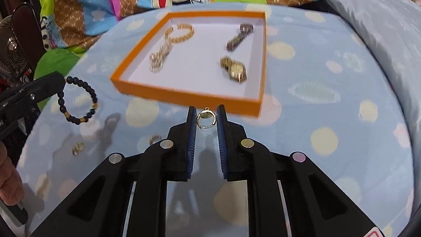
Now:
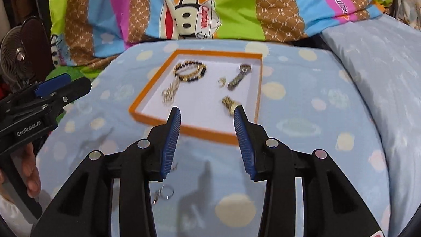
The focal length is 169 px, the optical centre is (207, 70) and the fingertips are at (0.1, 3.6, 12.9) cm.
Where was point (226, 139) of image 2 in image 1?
[227, 106]
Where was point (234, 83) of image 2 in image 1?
[235, 43]
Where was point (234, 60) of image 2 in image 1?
[233, 20]
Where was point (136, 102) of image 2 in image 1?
[120, 70]
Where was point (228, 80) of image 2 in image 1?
[227, 41]
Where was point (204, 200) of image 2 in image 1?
[204, 184]
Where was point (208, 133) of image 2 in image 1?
[206, 99]
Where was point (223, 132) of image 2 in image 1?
[223, 97]
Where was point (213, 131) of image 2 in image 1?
[212, 96]
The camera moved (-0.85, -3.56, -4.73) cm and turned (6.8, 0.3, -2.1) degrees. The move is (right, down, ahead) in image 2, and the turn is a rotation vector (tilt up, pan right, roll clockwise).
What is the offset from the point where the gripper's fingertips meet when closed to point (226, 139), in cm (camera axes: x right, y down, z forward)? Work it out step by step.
In image 1: (227, 106)
Lens distortion: too large to triangulate
Estimated depth ≈ 22.0 cm
Right of the camera ≈ 2.7 cm
Down from the camera ≈ 9.7 cm
Offset = (right, down, depth) − fingertips = (2.7, 9.7, 22.0) − (0.1, 3.6, 12.9) = (2.6, 6.1, 9.1) cm
Between the fingers? no
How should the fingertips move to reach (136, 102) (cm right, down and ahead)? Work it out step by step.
In image 1: (120, 70)
Lens distortion: too large to triangulate
Estimated depth ≈ 28.2 cm
Right of the camera ≈ -12.7 cm
Down from the camera ≈ 5.8 cm
Offset = (right, down, depth) − fingertips = (-12.7, 5.8, 28.2) − (0.1, 3.6, 12.9) = (-12.8, 2.2, 15.3) cm
Between the fingers? no
